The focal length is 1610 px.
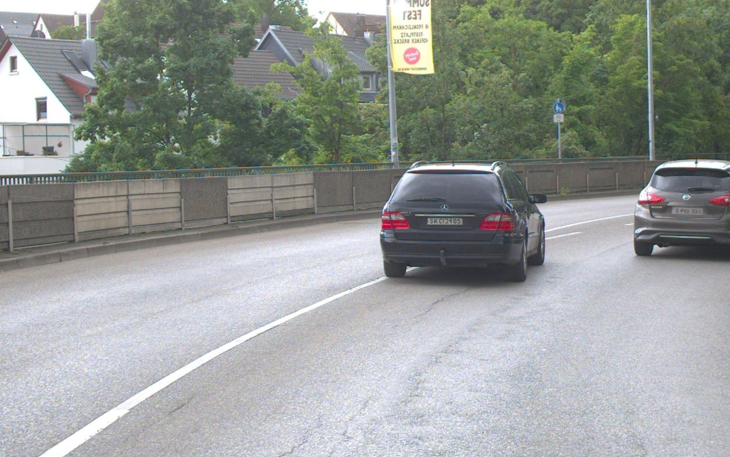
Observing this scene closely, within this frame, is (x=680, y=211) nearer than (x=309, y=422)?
No

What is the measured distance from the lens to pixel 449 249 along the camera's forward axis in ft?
62.8

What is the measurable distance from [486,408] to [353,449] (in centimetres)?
182

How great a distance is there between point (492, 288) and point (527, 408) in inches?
355

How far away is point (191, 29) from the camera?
1791 inches

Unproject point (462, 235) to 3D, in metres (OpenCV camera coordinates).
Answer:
(1.15, 0.08, 19.13)

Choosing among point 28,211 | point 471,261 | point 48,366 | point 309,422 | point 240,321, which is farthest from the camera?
point 28,211

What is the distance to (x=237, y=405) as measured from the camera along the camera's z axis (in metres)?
10.5

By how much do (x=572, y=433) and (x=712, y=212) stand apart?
1517 cm

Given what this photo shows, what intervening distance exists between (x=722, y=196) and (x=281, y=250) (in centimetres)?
691

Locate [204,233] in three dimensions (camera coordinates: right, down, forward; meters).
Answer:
(-2.70, 0.09, 27.22)

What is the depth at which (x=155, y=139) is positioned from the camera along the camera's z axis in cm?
4584

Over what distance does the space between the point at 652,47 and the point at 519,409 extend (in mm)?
59508

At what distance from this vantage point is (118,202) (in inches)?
990

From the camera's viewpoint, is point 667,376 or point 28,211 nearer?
point 667,376

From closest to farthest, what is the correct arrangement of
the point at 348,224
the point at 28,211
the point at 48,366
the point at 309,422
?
the point at 309,422, the point at 48,366, the point at 28,211, the point at 348,224

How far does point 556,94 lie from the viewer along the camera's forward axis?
7046cm

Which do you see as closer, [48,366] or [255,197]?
[48,366]

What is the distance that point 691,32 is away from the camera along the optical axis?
69835 mm

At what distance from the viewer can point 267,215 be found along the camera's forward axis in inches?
1230

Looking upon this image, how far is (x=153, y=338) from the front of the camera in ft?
45.8

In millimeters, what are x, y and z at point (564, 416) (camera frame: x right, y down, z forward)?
(1272, 1183, 10281)

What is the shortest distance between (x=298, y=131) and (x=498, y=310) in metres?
28.8
